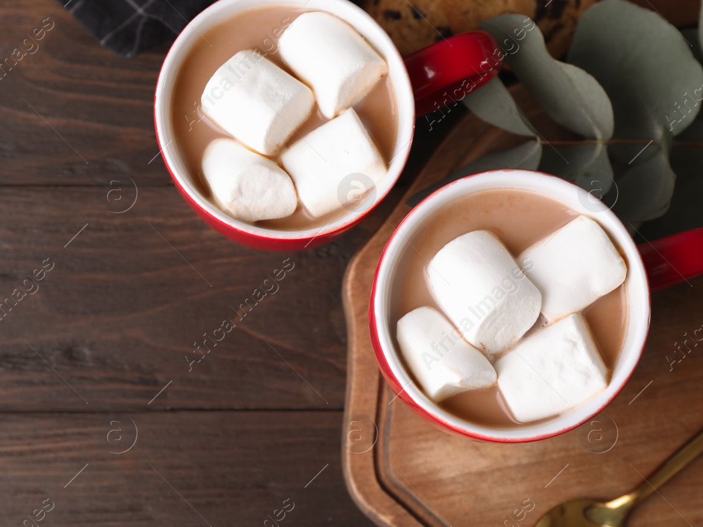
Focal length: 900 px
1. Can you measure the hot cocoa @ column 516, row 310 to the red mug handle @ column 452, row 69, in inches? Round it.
Close to 3in.
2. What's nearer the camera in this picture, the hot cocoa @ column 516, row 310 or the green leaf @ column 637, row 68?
The hot cocoa is closer to the camera.
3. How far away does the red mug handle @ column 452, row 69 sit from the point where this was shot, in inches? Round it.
The depth is 11in.
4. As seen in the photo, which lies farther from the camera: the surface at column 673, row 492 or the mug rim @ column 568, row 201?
That's the surface at column 673, row 492.
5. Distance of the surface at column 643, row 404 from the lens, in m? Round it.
The depth is 0.33m.
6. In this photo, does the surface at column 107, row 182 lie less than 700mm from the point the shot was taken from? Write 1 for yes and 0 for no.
1
